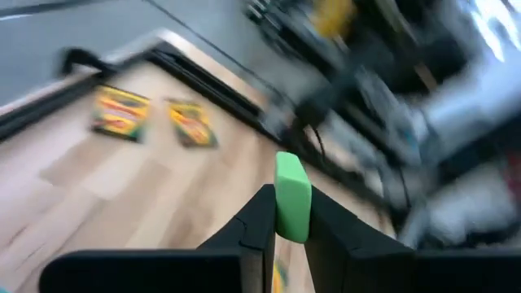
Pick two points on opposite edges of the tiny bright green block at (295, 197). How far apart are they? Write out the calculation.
Actual span: about 1.2 cm
Opposite edges: (275, 197), (311, 197)
Apparent span = 311 - 275 = 36 px
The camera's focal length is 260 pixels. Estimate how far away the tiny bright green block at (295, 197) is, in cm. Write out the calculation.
Distance from the camera = focal length * actual span / apparent span = 260 * 1.2 / 36 = 8.7 cm
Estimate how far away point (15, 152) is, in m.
0.309
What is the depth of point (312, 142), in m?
0.718
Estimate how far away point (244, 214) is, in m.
0.077
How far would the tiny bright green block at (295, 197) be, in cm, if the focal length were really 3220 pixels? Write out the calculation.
Distance from the camera = focal length * actual span / apparent span = 3220 * 1.2 / 36 = 107.3 cm
